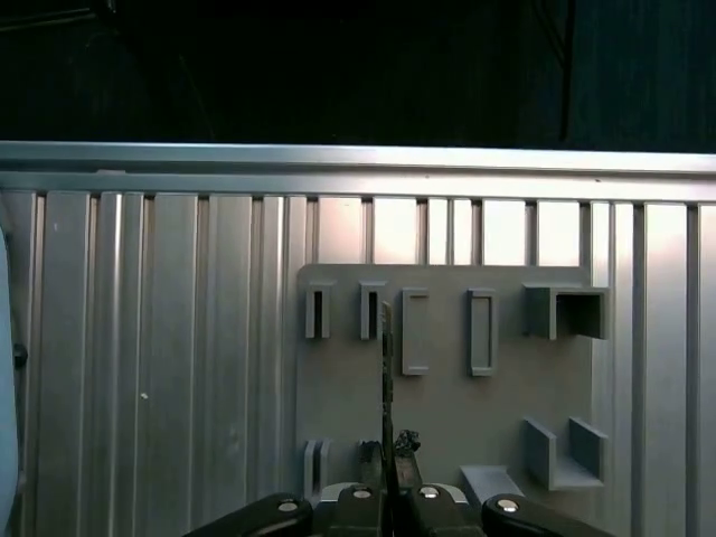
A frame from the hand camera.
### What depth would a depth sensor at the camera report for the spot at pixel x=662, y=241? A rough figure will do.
~320 mm.

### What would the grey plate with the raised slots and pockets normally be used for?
Holding small items in place

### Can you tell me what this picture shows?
A dark gripper holds a thin, dark, upright object in front of a grey board with raised slots and pockets, which rests on a ridged metal surface.

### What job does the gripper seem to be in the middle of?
Handling a thin tool at a holder board

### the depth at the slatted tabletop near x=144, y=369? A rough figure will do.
~316 mm.

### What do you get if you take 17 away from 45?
Taking 17 away from 45 leaves 28.

